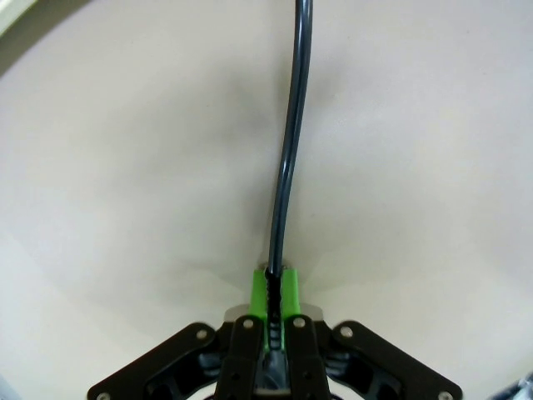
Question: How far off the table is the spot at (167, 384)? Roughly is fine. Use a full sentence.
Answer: Measured up from the table, the spot at (167, 384) is at 3 inches.

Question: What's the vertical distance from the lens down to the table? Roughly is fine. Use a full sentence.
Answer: The lens's height over the table is 6 inches.

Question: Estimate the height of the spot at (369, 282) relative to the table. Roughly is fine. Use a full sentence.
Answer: The spot at (369, 282) is 0 inches above the table.

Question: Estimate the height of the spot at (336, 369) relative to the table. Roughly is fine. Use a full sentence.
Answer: Relative to the table, the height of the spot at (336, 369) is 3 inches.

